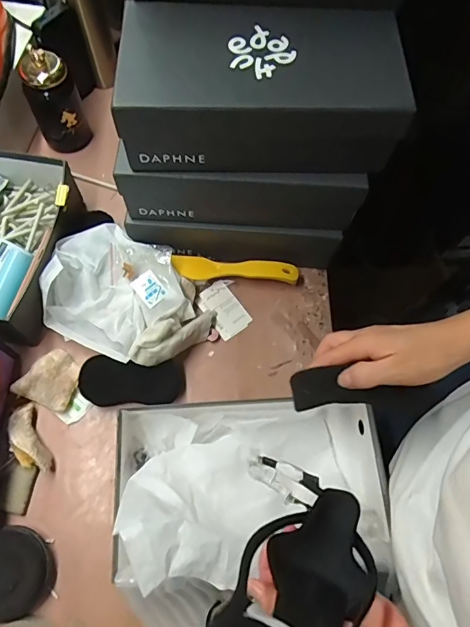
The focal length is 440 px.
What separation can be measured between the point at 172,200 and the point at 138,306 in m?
0.152

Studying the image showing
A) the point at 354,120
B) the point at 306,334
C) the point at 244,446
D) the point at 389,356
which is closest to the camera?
the point at 389,356

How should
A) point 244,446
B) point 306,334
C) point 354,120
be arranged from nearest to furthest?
point 354,120
point 244,446
point 306,334

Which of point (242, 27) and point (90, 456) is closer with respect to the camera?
point (242, 27)

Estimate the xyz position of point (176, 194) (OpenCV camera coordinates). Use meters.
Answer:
(-0.073, -0.148, 0.548)

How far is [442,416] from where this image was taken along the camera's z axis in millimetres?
453

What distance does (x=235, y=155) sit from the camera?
1.610 feet

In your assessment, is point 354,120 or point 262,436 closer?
point 354,120

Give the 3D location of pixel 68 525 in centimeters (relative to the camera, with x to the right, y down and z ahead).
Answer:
(-20.4, 25.9, 54.0)

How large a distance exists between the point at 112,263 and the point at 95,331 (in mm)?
97

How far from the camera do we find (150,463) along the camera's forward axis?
0.501 meters

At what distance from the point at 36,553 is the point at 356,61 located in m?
0.640

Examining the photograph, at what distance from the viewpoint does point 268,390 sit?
61.8 centimetres

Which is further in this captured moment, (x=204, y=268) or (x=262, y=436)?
(x=204, y=268)

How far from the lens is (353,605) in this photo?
1.117 feet

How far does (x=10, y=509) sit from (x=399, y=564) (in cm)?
44.4

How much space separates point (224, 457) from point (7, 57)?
2.187 ft

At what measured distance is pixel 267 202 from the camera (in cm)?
55.9

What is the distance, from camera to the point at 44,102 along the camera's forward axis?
66.5cm

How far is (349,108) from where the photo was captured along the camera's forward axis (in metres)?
0.428

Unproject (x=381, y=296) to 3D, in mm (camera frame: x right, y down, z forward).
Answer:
(382, -46, 1169)

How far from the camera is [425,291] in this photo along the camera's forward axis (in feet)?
3.739

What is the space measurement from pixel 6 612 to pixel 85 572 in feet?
0.283
